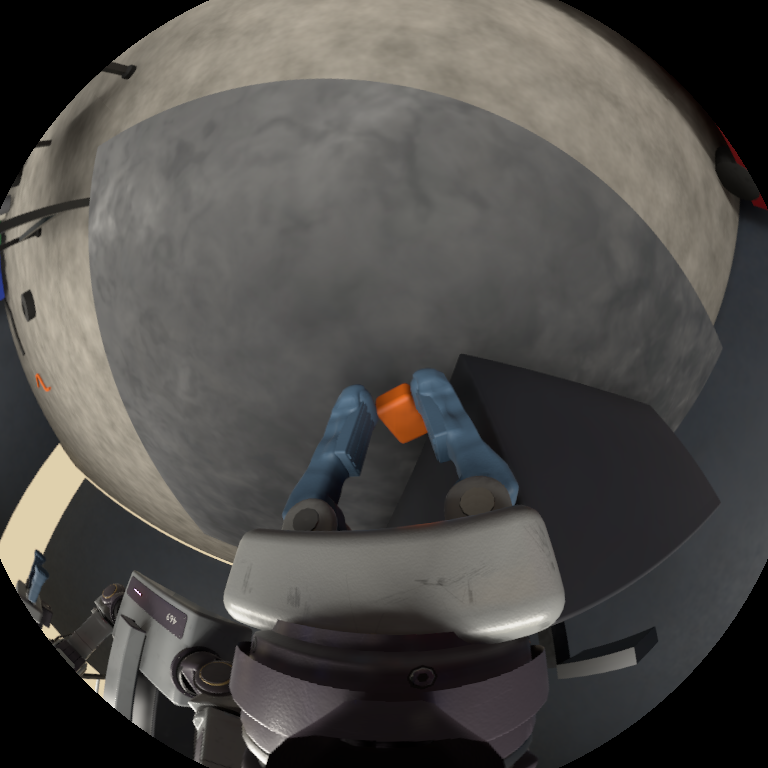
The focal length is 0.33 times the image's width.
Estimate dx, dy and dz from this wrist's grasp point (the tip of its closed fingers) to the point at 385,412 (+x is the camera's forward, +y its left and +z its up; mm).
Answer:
(-2, 4, -8)

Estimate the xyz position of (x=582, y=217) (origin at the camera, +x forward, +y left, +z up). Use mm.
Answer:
(106, -132, 111)

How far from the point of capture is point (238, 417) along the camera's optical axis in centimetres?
21.1

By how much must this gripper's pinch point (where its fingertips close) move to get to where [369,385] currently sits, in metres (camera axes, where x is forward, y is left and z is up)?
(0.063, 0.015, 0.005)

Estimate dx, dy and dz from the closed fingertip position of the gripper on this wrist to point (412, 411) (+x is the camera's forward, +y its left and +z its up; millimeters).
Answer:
(-2, -9, -7)

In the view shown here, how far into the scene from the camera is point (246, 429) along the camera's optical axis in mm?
220

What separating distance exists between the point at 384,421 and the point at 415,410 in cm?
1.6

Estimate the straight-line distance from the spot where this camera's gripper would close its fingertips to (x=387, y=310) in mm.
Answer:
61

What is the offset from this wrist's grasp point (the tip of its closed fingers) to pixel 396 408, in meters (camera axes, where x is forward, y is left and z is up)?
(-0.003, -0.001, -0.006)

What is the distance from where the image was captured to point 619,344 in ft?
0.51

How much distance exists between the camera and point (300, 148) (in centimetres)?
9.7

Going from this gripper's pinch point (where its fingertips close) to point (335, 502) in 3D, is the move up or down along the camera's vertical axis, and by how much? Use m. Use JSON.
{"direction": "down", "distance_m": 0.037}

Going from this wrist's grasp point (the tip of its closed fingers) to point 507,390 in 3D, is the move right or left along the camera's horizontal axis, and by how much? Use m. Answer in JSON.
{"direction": "right", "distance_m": 0.067}

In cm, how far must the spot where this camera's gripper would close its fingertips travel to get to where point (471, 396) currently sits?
4.7

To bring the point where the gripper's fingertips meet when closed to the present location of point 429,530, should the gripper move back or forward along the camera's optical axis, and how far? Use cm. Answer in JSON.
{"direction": "back", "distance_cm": 8.0}

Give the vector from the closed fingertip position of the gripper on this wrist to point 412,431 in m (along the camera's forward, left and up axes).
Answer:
(0.005, -0.010, -0.018)

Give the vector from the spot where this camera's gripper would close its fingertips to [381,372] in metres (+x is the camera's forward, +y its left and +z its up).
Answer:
(0.057, 0.007, 0.014)

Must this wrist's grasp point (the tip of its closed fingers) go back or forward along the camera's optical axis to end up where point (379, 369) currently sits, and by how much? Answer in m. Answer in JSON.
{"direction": "forward", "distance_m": 0.056}

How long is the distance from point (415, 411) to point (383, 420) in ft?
0.05

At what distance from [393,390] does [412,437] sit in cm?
2.7
